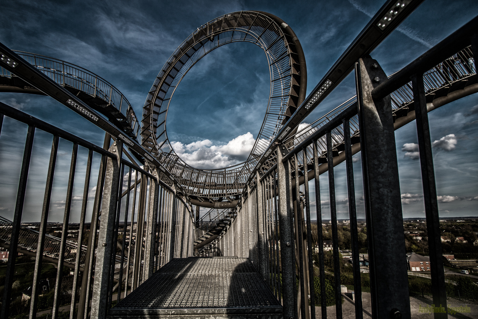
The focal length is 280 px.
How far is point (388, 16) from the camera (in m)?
1.03
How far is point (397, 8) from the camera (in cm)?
101.5
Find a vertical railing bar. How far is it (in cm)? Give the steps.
Position in the image: (428, 194)
Edges: (417, 74), (442, 317)
Apparent size = √((442 - 417)² + (317 - 74)²) = 244 px
Real size ≈ 76.8 cm
Distance from the camera = focal length · real size / apparent size = 280 · 76.8 / 244 = 88.1 cm
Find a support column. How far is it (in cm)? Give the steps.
Position in the image: (260, 227)
Edges: (258, 172), (263, 278)
Apparent size = √((263 - 258)² + (278 - 172)²) = 106 px
Real size ≈ 112.5 cm
Distance from the camera = focal length · real size / apparent size = 280 · 112.5 / 106 = 297.2 cm
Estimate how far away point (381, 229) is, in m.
1.03
